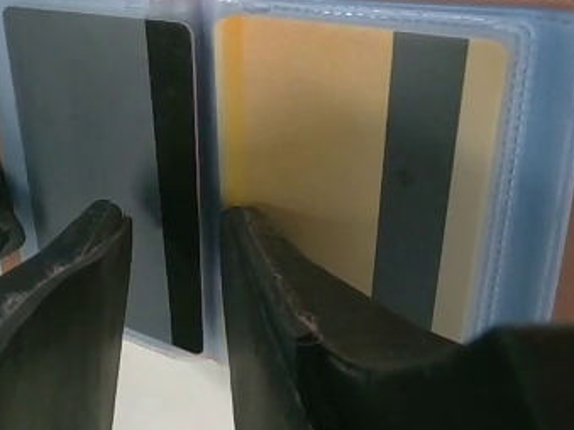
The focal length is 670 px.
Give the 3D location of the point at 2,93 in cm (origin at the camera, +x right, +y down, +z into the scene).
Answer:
(-7.4, -3.1, 16.2)

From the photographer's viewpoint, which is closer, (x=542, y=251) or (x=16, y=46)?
(x=542, y=251)

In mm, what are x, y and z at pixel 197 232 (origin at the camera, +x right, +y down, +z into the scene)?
(-21, 4, 157)

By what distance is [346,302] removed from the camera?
0.092 m

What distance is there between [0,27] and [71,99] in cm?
2.7

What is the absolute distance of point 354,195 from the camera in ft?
0.455

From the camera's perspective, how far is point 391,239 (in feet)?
0.458

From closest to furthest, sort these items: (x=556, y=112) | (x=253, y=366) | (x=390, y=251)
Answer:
(x=253, y=366)
(x=556, y=112)
(x=390, y=251)

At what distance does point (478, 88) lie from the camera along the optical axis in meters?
0.121

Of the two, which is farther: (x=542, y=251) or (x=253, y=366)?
(x=542, y=251)

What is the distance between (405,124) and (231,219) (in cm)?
3.8

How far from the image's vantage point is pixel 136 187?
0.517 feet

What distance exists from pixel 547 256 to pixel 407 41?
46 mm

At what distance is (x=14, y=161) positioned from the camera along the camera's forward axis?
0.172 metres

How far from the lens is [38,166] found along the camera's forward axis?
0.168 metres

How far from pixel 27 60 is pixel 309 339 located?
114 mm

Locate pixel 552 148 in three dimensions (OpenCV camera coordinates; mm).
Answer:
(45, -12, 121)

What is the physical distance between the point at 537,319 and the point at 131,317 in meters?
0.098

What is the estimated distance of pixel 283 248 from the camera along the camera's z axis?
114mm

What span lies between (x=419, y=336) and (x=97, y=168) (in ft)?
0.341

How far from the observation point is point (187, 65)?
13.8 centimetres

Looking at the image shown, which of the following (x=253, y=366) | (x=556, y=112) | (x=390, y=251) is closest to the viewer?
(x=253, y=366)

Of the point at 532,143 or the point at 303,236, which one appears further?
the point at 303,236
